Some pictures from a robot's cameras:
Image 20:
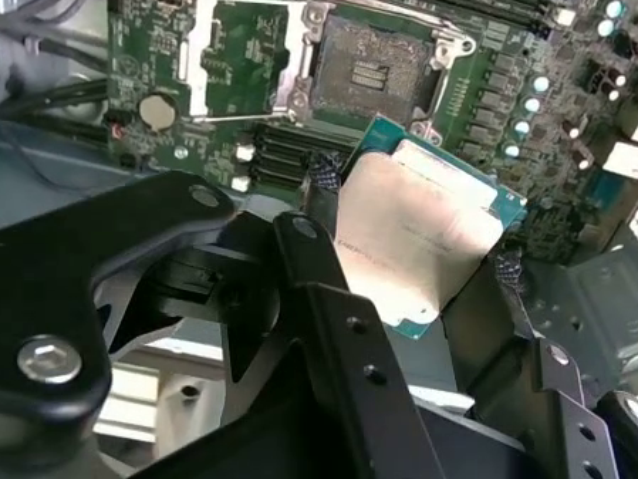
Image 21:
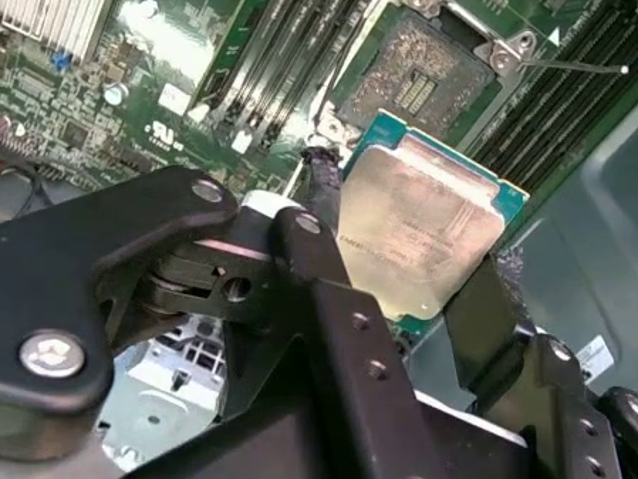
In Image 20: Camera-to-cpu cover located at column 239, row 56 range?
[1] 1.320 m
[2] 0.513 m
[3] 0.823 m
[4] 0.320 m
4
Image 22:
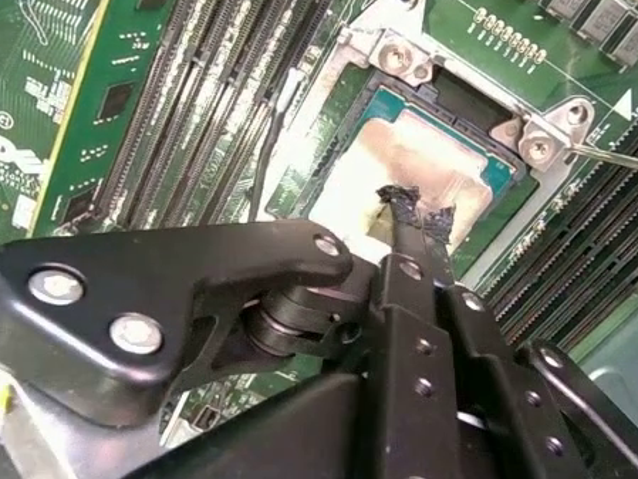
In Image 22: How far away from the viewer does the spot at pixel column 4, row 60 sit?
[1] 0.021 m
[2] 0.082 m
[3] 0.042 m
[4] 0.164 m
4
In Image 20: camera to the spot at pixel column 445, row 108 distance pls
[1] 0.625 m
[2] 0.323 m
2
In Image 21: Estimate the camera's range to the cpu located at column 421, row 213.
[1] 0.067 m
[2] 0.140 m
2
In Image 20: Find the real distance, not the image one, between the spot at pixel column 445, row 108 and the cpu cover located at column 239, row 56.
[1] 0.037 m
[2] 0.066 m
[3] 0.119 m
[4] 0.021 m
3
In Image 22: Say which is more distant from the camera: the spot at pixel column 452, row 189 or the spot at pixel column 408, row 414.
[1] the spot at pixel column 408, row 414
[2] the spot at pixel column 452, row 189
2
